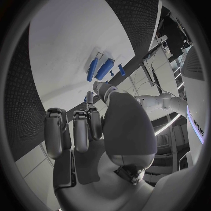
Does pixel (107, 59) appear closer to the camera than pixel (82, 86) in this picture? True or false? True
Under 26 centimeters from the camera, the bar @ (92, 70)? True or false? True
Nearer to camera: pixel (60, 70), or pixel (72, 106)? Pixel (60, 70)
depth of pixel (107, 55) Around 12.7 centimeters
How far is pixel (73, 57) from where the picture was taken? Around 8.6 centimeters
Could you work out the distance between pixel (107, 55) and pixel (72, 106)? Around 29.6 centimeters
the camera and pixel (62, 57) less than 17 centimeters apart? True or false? True
